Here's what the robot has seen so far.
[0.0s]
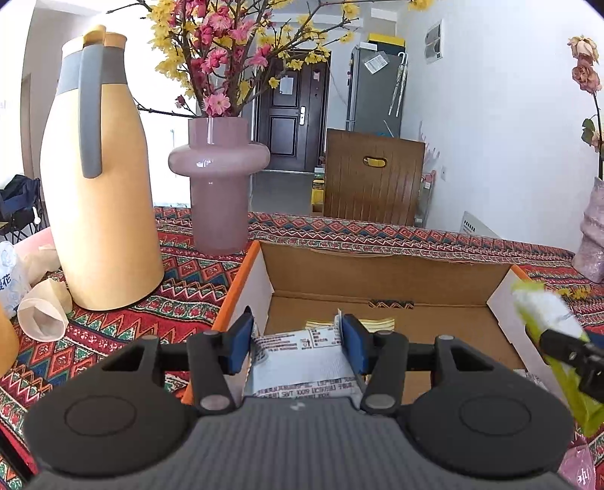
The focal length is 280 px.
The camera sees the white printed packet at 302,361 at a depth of 5 inches.
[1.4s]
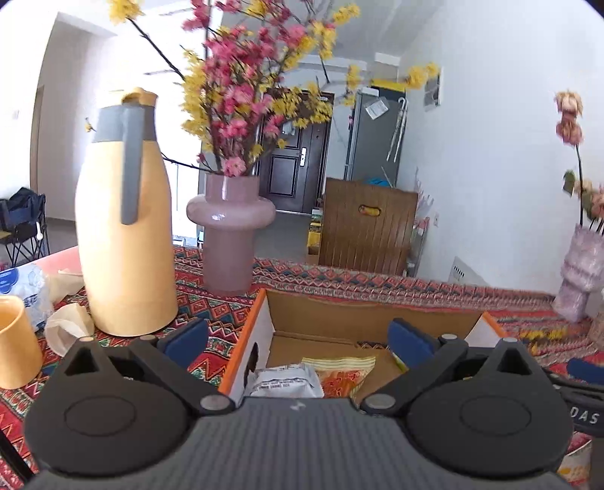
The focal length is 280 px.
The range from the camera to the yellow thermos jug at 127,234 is 11 inches.
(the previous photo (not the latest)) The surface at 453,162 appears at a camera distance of 60 inches.
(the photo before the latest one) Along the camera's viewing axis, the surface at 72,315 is 10 inches out.
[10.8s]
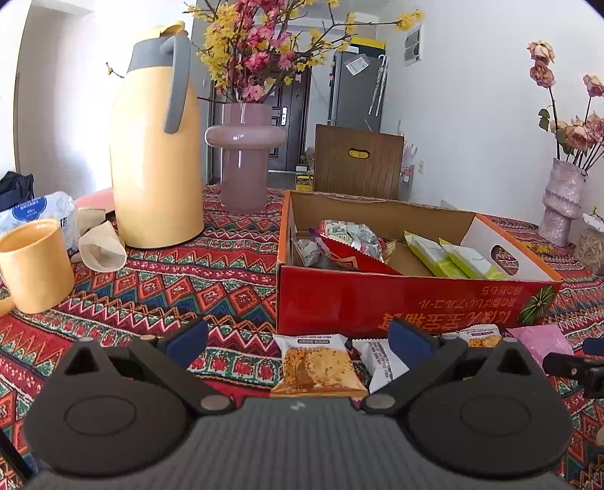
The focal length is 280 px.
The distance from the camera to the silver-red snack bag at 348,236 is 11 inches.
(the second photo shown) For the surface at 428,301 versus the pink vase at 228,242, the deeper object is the surface at 428,301.
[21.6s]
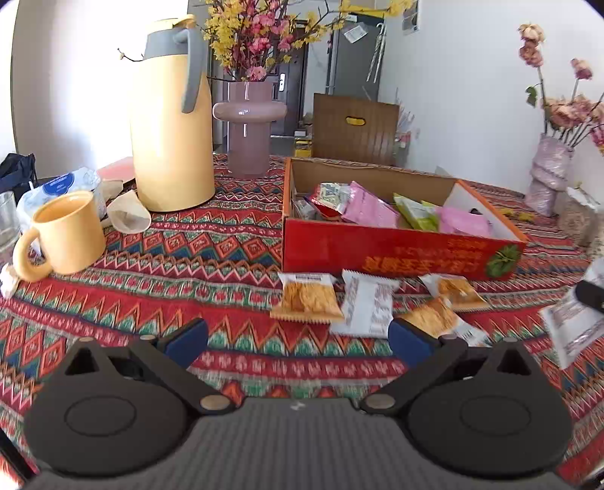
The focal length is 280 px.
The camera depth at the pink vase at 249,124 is 20 inches.
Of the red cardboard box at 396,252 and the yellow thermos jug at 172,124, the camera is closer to the red cardboard box.
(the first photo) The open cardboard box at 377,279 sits 12 inches from the camera.
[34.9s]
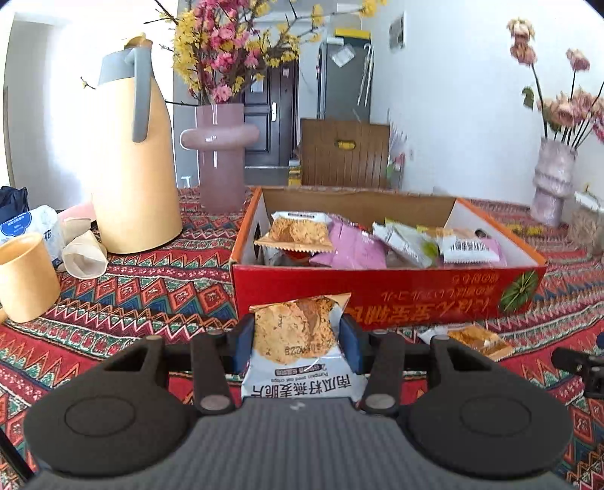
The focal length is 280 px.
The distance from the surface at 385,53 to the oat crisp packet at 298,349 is 113 inches.
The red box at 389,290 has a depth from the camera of 8 inches.
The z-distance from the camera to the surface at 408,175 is 75 inches.
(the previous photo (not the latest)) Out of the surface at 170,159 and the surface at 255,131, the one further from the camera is the surface at 255,131.
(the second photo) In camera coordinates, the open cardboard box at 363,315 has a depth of 14 inches.
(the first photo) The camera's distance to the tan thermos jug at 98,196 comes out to 9 inches.
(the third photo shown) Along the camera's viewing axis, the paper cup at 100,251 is 12 inches out.
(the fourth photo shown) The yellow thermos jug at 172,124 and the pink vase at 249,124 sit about 7 inches from each other.
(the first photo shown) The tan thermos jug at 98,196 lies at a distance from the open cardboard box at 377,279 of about 12 inches.
